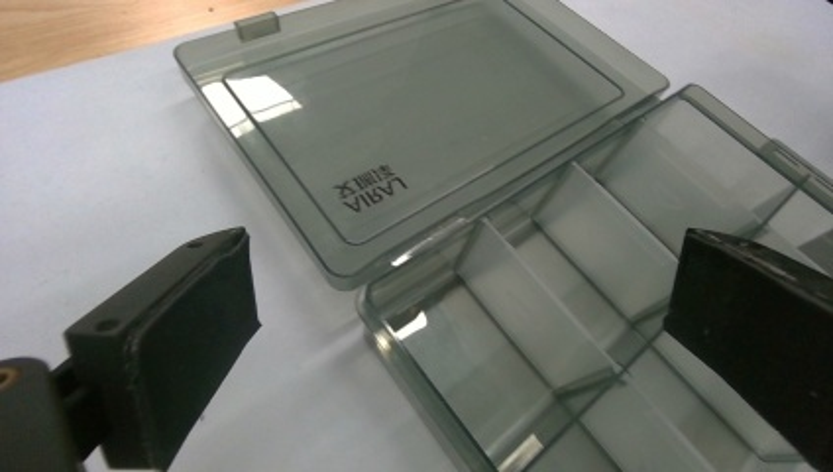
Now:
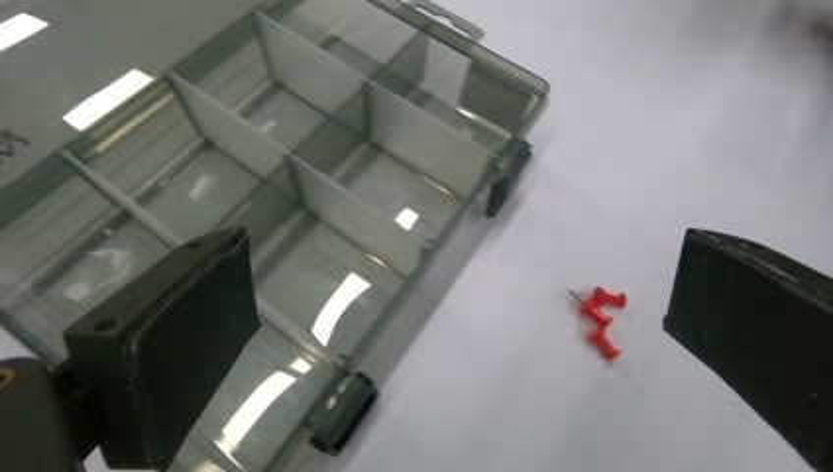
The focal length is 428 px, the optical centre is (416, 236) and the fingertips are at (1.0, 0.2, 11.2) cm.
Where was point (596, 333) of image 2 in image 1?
out of view
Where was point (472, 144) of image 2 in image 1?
out of view
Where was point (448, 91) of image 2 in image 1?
[793, 238]
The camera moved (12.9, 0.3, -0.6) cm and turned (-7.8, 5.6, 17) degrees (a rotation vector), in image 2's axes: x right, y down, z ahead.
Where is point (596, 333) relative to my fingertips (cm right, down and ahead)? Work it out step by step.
In image 1: out of view, so can't triangulate
Depth ≈ 18.6 cm
Right of the camera = (x - centre x) × depth / focal length = (596 - 416) × 18.6 / 428 = 7.8 cm
Down from the camera = (y - centre y) × depth / focal length = (333 - 236) × 18.6 / 428 = 4.2 cm
From the fingertips = (right, down, depth) - fingertips = (7.8, 4.2, 18.6) - (1.0, 0.2, 11.2) = (6.8, 4.0, 7.4) cm
Between the fingers? no
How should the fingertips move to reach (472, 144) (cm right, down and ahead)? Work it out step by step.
In image 1: out of view, so can't triangulate
Depth ≈ 17.0 cm
Right of the camera = (x - centre x) × depth / focal length = (472 - 416) × 17.0 / 428 = 2.2 cm
Down from the camera = (y - centre y) × depth / focal length = (144 - 236) × 17.0 / 428 = -3.7 cm
From the fingertips = (right, down, depth) - fingertips = (2.2, -3.7, 17.0) - (1.0, 0.2, 11.2) = (1.2, -3.9, 5.8) cm
Between the fingers? no
